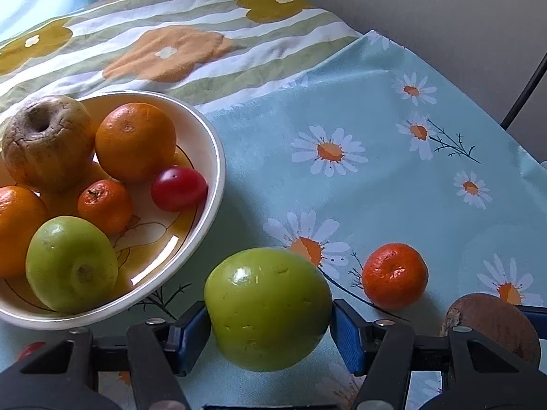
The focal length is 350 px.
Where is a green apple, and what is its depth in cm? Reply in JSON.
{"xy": [267, 307], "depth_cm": 12.2}
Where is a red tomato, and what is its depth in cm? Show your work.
Location: (179, 188)
Opposite edges: (151, 195), (206, 180)
Apparent span = √((206 − 151)² + (195 − 180)²) = 57 px
Real span ≈ 3.6 cm
Distance = focal length × real span / apparent span = 350 × 3.6 / 57 = 22.1 cm
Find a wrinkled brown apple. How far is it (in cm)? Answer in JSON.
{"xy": [48, 145], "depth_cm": 18.9}
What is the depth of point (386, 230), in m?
0.237
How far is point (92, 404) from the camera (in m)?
0.058
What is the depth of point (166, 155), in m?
0.225
